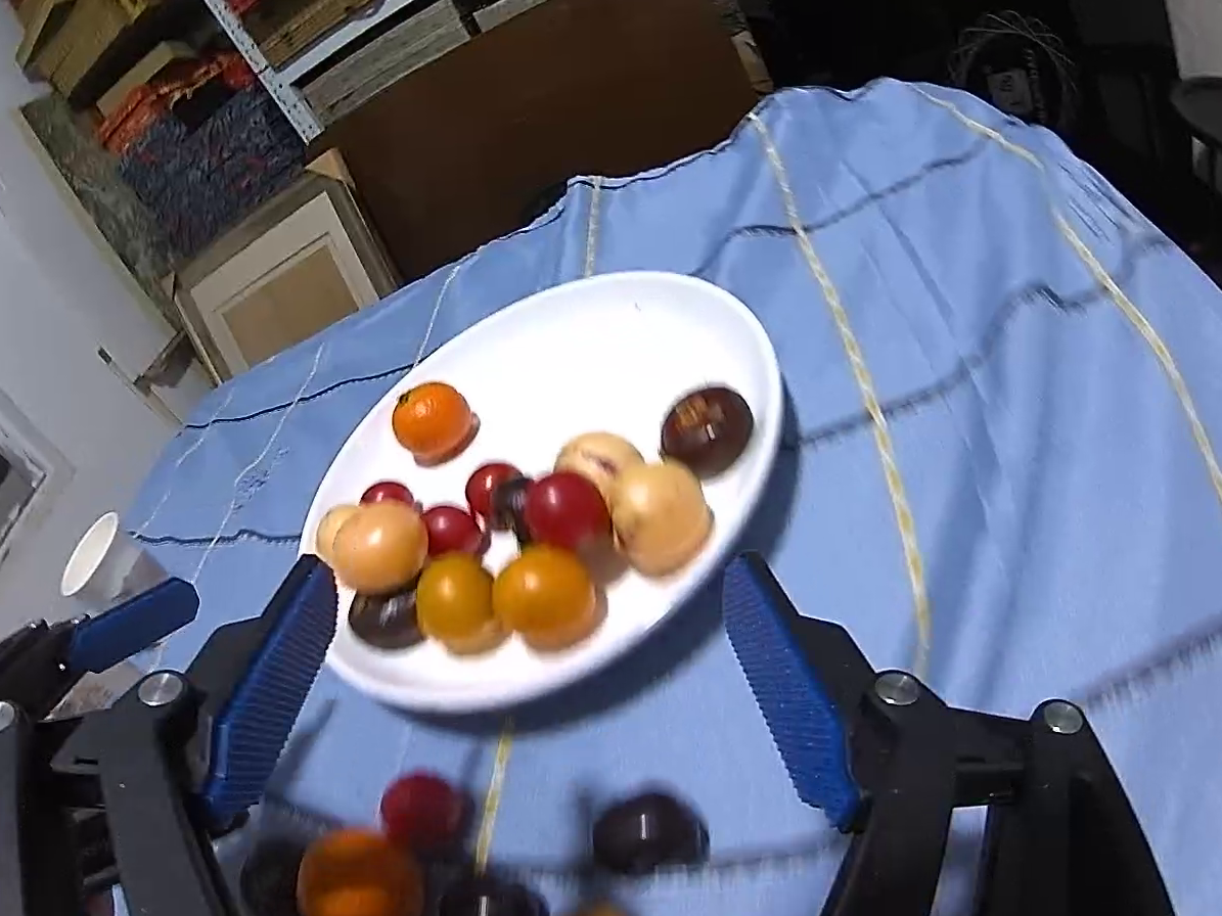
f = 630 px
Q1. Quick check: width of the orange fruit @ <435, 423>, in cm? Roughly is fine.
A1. 4 centimeters

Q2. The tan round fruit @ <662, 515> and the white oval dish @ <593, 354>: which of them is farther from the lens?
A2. the white oval dish

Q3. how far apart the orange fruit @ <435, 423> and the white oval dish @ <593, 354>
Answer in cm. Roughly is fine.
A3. 10 centimeters

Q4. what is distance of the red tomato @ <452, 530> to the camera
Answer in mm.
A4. 277 millimeters

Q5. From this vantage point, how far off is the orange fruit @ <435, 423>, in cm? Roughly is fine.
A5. 35 centimeters

